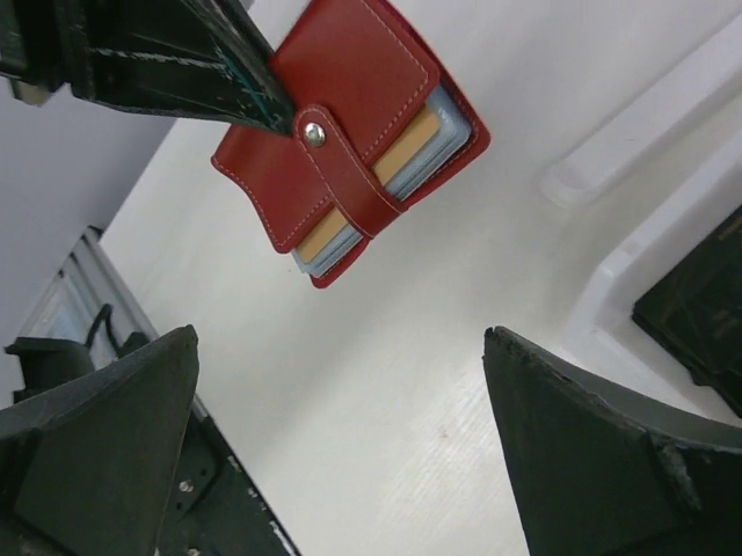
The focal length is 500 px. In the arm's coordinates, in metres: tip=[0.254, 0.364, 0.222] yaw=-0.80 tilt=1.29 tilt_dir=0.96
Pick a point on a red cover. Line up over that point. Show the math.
Red cover: pixel (358, 68)
Where the gripper would land: (521, 402)
Gap right in the image ≈ 0.008 m (measured in the arm's xy plane; from this camera angle, the point appears left of the landing spot)
Gap up in the image ≈ 0.096 m
Image right, in the arm's axes = (cos(yaw), sin(yaw)) = (cos(-0.80), sin(-0.80)) = (0.697, -0.717)
Image up, in the arm's axes = (-sin(yaw), cos(yaw)) = (0.717, 0.697)
Move = gap right × image right + gap up × image up = 0.008 × (0.697, -0.717) + 0.096 × (0.717, 0.697) = (0.074, 0.061) m
New position = tip + move = (0.254, 0.364) + (0.074, 0.061) = (0.328, 0.425) m
Distance to move = √(0.074² + 0.061²) = 0.096 m
Already lined up (within 0.02 m)? 0.096 ≥ 0.02, so no
